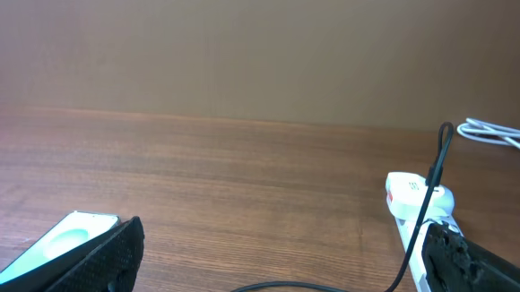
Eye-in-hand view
How much reach is still needed along the approach axis to get level with the phone near (81, 226)? 18.6 cm ahead.
How much do the fingers need to go left or right to get in line with the phone near (81, 226)? About 23.8 cm to the left, I think.
